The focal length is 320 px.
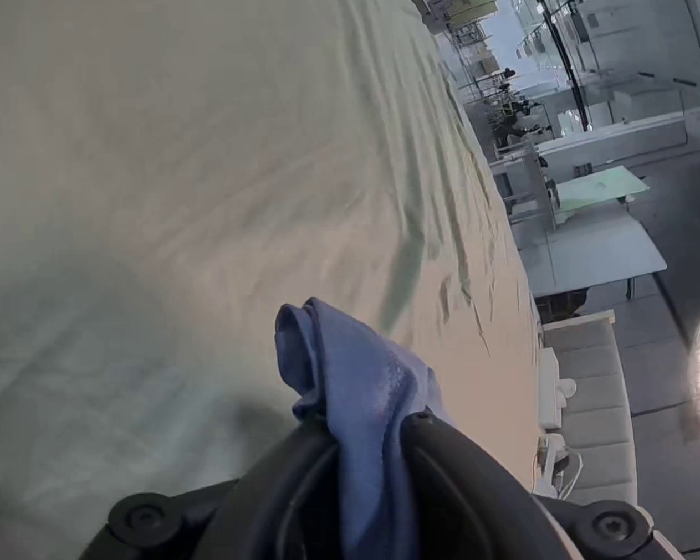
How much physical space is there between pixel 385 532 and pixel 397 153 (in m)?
0.322

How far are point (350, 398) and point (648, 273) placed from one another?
3362 mm

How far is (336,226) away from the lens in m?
0.213

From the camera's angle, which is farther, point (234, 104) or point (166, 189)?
point (234, 104)

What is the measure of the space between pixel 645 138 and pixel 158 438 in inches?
275.91

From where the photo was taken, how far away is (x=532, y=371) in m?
0.857

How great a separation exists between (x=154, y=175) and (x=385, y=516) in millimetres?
153

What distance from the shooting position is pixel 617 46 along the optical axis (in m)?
3.727

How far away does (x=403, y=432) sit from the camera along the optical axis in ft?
0.280

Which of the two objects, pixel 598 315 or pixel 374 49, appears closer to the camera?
pixel 374 49

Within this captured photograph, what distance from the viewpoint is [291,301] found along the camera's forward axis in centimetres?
17.2

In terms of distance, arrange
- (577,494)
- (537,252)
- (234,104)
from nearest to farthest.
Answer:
(234,104) → (577,494) → (537,252)

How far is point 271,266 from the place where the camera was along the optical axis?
0.165 m

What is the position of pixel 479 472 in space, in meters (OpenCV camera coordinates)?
(0.029, 0.047, 0.062)

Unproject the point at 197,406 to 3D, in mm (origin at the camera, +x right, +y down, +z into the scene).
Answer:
(-65, 53, 118)

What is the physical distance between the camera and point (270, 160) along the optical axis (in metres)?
0.173

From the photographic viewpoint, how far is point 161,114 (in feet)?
0.395

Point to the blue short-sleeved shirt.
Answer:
[367, 386]
